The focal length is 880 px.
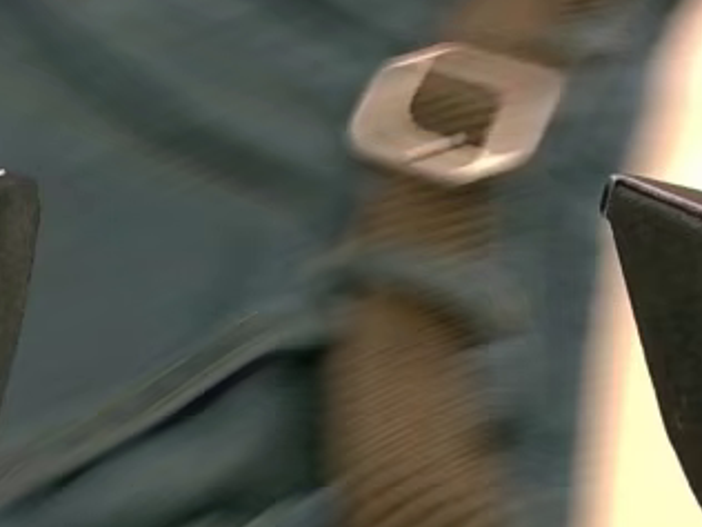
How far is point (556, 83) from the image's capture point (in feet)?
0.923

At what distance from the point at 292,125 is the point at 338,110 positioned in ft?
0.057

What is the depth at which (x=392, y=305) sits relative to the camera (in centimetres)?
21.8

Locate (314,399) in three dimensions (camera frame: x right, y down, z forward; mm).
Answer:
(-9, 30, 203)

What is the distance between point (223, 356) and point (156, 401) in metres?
0.020

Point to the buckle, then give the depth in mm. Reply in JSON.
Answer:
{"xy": [452, 112], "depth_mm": 256}

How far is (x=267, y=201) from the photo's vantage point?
0.233m

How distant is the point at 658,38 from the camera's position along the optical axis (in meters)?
0.334

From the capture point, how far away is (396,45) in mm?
285

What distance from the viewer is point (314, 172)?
244mm

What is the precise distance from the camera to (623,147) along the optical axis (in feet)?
0.981

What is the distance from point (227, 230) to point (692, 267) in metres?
0.149

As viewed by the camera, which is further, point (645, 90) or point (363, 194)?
point (645, 90)

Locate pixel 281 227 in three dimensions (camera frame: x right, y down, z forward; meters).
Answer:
(-0.019, -0.010, 0.229)

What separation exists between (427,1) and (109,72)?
0.121 meters

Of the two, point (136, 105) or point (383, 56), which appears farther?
point (383, 56)

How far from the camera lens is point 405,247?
0.227 metres

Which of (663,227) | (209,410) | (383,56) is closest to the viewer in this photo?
(663,227)
